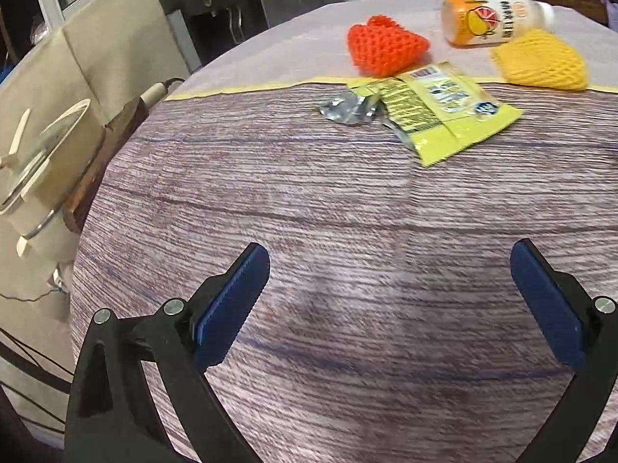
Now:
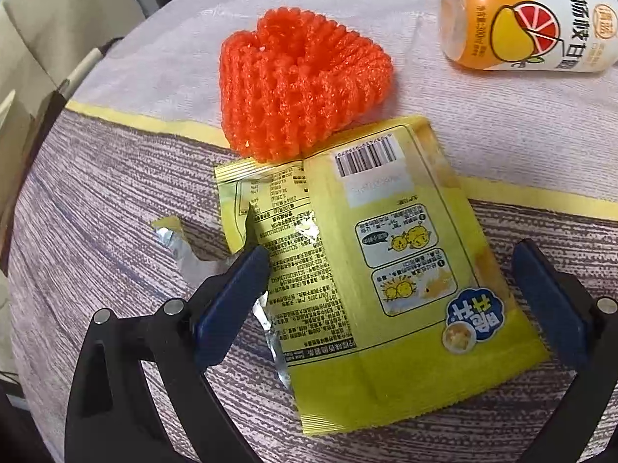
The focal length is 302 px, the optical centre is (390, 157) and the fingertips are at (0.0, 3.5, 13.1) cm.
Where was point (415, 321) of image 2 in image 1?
[461, 113]
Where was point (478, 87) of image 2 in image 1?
[465, 51]
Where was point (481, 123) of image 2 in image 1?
[471, 61]
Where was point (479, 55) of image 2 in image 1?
[464, 34]
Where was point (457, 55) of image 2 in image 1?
[453, 37]
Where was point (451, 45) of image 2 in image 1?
[450, 34]
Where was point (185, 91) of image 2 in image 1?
[298, 70]
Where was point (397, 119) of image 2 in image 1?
[433, 62]
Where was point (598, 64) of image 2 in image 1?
[521, 30]
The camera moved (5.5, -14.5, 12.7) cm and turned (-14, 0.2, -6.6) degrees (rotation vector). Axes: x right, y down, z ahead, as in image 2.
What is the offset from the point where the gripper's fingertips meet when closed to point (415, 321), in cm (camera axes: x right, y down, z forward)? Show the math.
In image 1: (461, 113)
Lens distortion: too large to triangulate
Estimated depth ≈ 9.7 cm
Right of the camera ≈ 0.9 cm
Down from the camera ≈ 5.9 cm
From the fingertips = (right, down, depth) - fingertips = (0.9, 5.9, 9.7) - (0.0, 3.5, 13.1) = (0.9, 2.4, -3.4) cm
Between the fingers? maybe
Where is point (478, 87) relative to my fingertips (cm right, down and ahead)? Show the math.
In image 1: (465, 51)
Lens distortion: too large to triangulate
Estimated depth ≈ 15.7 cm
Right of the camera ≈ 4.8 cm
Down from the camera ≈ -3.9 cm
From the fingertips = (right, down, depth) - fingertips = (4.8, -3.9, 15.7) - (0.0, 3.5, 13.1) = (4.8, -7.4, 2.6) cm
Between the fingers? no
